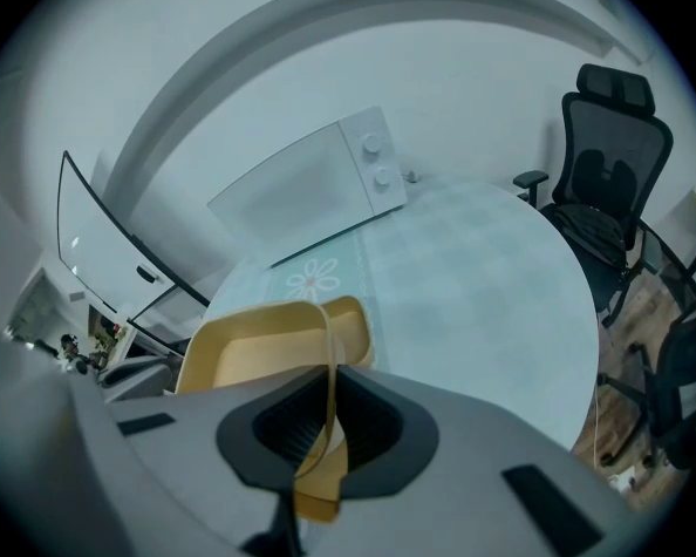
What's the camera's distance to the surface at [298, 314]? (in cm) 14.4cm
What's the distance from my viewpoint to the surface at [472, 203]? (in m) 0.364m
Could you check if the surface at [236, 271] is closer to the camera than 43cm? no
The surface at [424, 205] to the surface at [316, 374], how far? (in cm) 46.7cm
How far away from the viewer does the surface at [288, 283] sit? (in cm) 43.1cm
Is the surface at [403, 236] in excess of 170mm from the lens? yes
